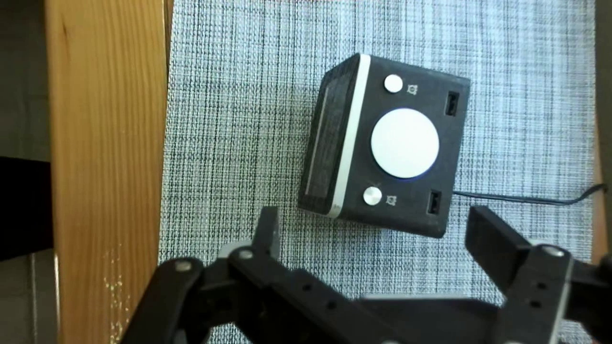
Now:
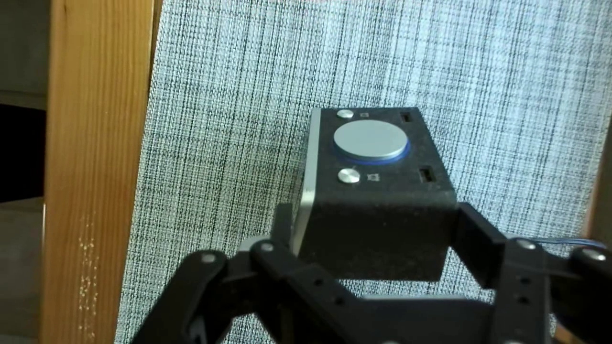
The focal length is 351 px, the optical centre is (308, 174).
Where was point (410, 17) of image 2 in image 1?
[414, 3]
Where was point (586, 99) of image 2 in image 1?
[572, 61]
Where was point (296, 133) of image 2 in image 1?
hidden
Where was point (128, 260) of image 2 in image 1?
hidden
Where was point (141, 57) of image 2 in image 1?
[156, 60]
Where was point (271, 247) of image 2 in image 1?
on the gripper
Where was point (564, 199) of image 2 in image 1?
[574, 151]
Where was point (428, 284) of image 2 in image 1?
hidden
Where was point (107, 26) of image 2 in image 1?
[115, 32]
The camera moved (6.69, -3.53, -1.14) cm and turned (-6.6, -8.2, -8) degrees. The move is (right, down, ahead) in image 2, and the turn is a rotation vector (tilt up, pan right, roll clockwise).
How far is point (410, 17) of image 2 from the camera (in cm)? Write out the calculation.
In image 1: (414, 3)
Lens distortion: small
Without the rotation = (414, 3) rotated by (6.6, 8.2, 8) degrees = (511, -40)
Disparity in x = 511 - 410 = 101 px
Pixels from centre = 511 - 308 = 203 px
Depth = (focal length × move right - pixels from centre × move ahead) / disparity = (351 × 6.69 - 203 × (-1.14)) / 101 = (2348.19 - (-231.42)) / 101 = 2579.61 / 101 = 25.5 cm
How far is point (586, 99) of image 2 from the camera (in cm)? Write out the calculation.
In image 1: (572, 61)
Lens distortion: small
Without the rotation = (572, 61) rotated by (6.6, 8.2, 8) degrees = (695, 45)
Disparity in x = 695 - 586 = 109 px
Pixels from centre = 695 - 308 = 387 px
Depth = (focal length × move right - pixels from centre × move ahead) / disparity = (351 × 6.69 - 387 × (-1.14)) / 109 = (2348.19 - (-441.18)) / 109 = 2789.37 / 109 = 25.6 cm
